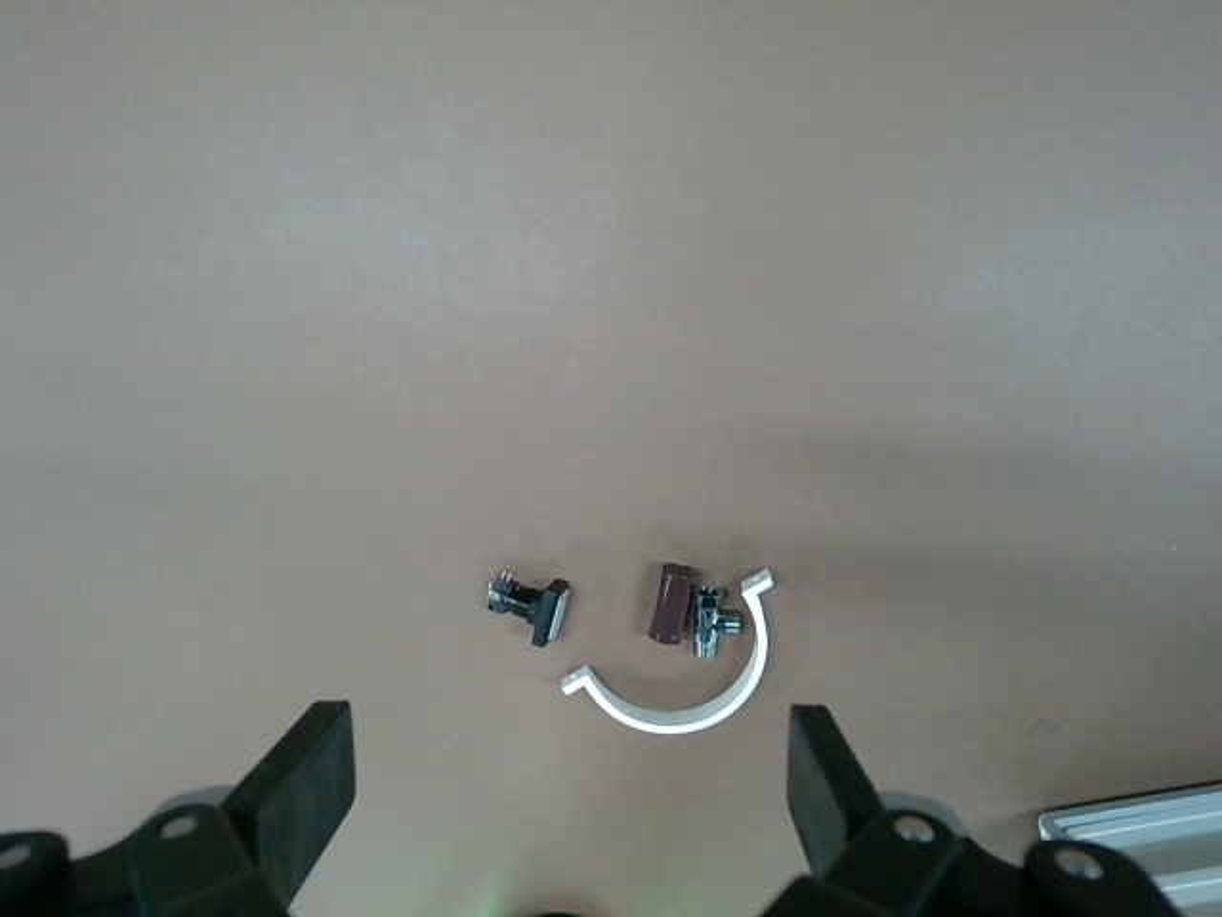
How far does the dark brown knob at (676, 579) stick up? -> 0.025m
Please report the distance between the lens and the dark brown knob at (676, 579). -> 0.597m
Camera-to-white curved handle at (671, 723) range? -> 0.630m
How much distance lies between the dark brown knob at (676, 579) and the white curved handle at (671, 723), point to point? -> 0.132m
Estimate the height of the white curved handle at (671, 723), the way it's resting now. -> 0.023m
